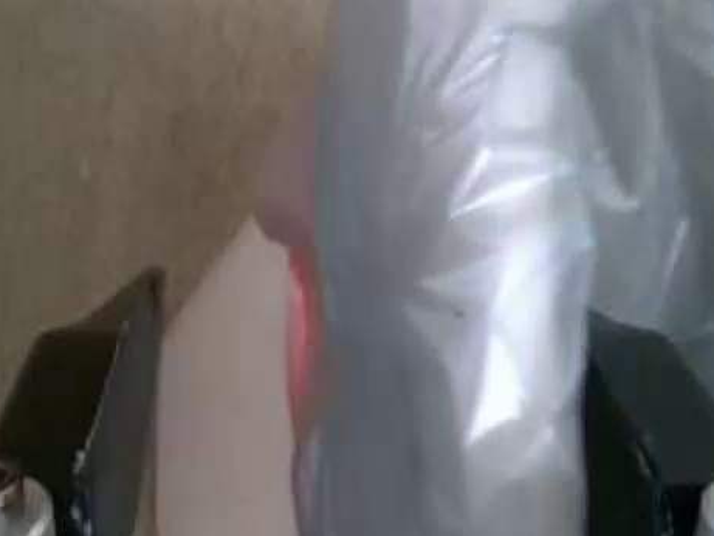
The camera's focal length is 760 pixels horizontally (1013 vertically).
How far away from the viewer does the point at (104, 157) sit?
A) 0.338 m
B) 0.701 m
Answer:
A)
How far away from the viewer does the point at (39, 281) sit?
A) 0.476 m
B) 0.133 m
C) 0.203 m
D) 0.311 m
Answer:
D)
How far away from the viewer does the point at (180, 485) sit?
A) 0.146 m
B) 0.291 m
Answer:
B)
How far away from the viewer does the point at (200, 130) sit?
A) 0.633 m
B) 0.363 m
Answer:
B)
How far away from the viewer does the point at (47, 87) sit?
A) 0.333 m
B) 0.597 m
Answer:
A)
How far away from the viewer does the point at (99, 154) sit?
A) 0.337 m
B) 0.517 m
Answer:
A)
